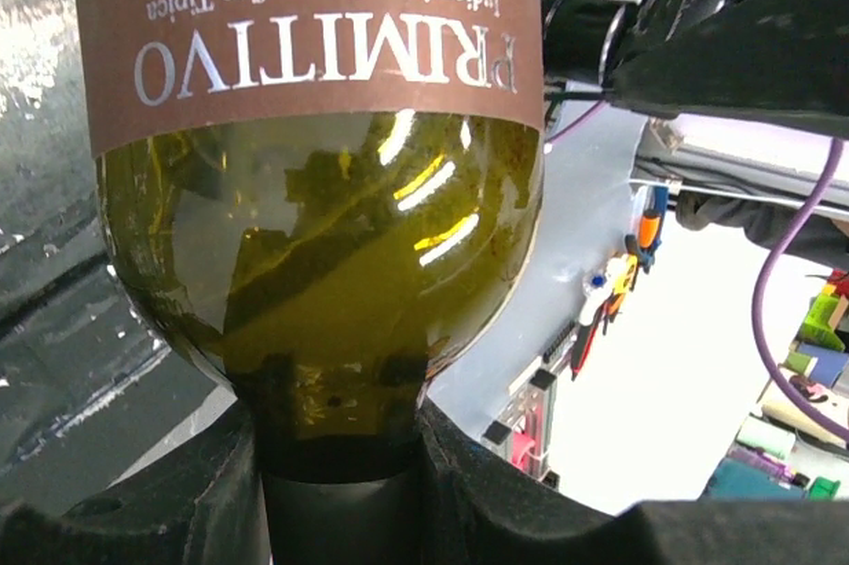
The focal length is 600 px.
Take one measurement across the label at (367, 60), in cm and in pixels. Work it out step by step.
Physical size ~ 6.4 cm
Edges: (84, 70), (541, 55)
Size in pixels = sqrt((541 - 84)**2 + (70 - 55)**2) = 457 px
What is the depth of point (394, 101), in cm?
7.0
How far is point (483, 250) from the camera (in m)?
0.08
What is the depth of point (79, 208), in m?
0.27
